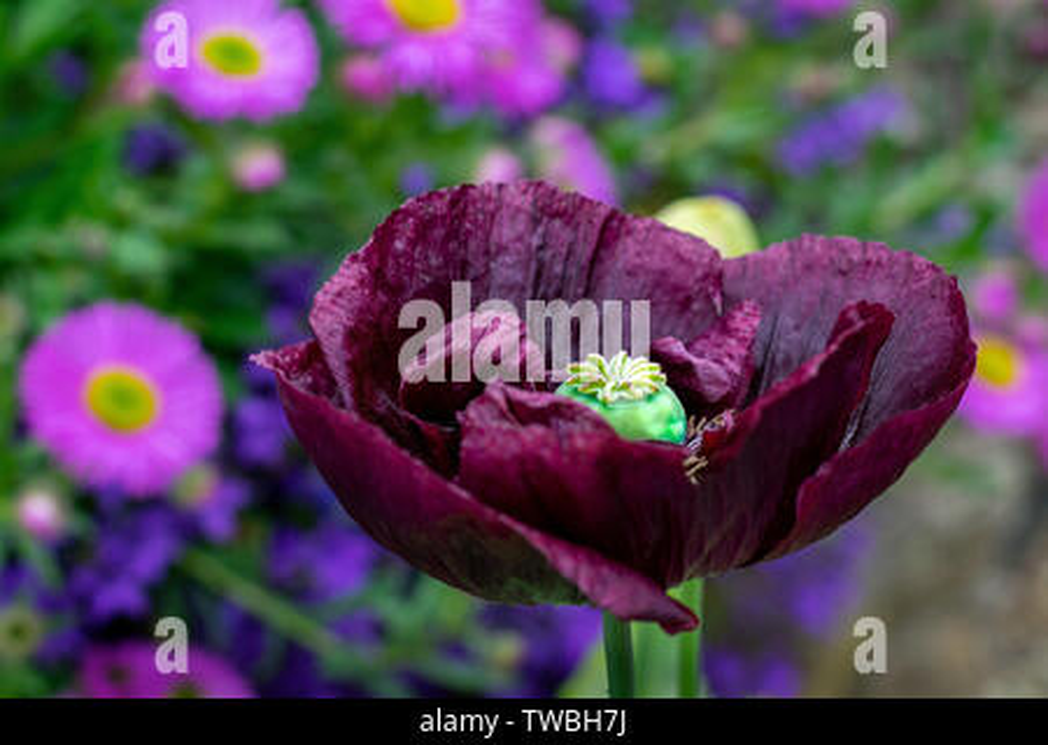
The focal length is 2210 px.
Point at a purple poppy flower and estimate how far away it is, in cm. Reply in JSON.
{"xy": [578, 483], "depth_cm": 28.4}
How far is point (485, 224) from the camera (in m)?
0.327
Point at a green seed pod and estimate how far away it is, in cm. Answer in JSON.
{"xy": [627, 396], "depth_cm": 30.8}
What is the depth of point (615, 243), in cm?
33.6
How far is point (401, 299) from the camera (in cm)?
32.1
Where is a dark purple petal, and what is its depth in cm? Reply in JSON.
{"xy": [448, 511], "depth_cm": 27.8}
